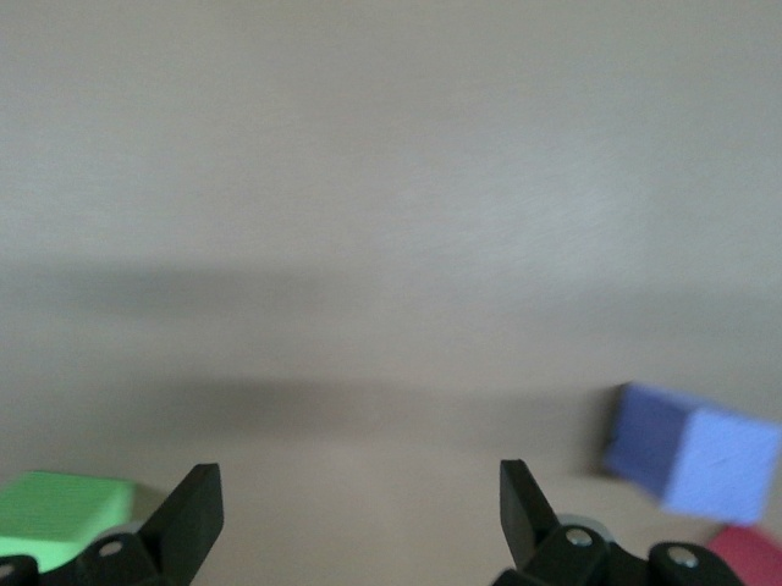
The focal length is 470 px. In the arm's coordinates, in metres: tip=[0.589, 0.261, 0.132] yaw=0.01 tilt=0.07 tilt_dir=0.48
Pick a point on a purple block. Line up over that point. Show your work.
Purple block: pixel (704, 457)
Where the gripper would land: (361, 372)
Offset right in the image: about 0.187 m
Offset up in the image: about -0.039 m
Image right, in the arm's axes = (cos(yaw), sin(yaw)) = (cos(0.01), sin(0.01)) = (1.000, 0.010)
Image up, in the arm's axes = (-sin(yaw), cos(yaw)) = (-0.010, 1.000)
Move = offset right * image right + offset up * image up = 0.187 * (1.000, 0.010) + (-0.039) * (-0.010, 1.000) = (0.187, -0.037) m
New position = tip + move = (0.589, 0.261) + (0.187, -0.037) = (0.776, 0.224) m
Length of the move = sqrt(0.187^2 + (-0.037)^2) = 0.191 m
Lined up to begin with (within 0.02 m)? 0.191 >= 0.02, so no
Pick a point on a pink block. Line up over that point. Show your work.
Pink block: pixel (750, 552)
Where the gripper would land: (361, 372)
Offset right in the image: about 0.250 m
Offset up in the image: about -0.122 m
Image right, in the arm's axes = (cos(yaw), sin(yaw)) = (cos(0.01), sin(0.01)) = (1.000, 0.010)
Image up, in the arm's axes = (-sin(yaw), cos(yaw)) = (-0.010, 1.000)
Move = offset right * image right + offset up * image up = 0.250 * (1.000, 0.010) + (-0.122) * (-0.010, 1.000) = (0.251, -0.119) m
New position = tip + move = (0.589, 0.261) + (0.251, -0.119) = (0.840, 0.142) m
Length of the move = sqrt(0.251^2 + (-0.119)^2) = 0.278 m
Lined up to begin with (within 0.02 m)? 0.278 >= 0.02, so no
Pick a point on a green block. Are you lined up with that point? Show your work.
Green block: pixel (53, 513)
Where the gripper would land: (361, 372)
Offset right in the image: about -0.169 m
Offset up in the image: about -0.064 m
Image right, in the arm's axes = (cos(yaw), sin(yaw)) = (cos(0.01), sin(0.01)) = (1.000, 0.010)
Image up, in the arm's axes = (-sin(yaw), cos(yaw)) = (-0.010, 1.000)
Move = offset right * image right + offset up * image up = -0.169 * (1.000, 0.010) + (-0.064) * (-0.010, 1.000) = (-0.168, -0.066) m
New position = tip + move = (0.589, 0.261) + (-0.168, -0.066) = (0.421, 0.195) m
Length of the move = sqrt((-0.168)^2 + (-0.066)^2) = 0.180 m
Lined up (within 0.02 m)? 0.180 >= 0.02, so no
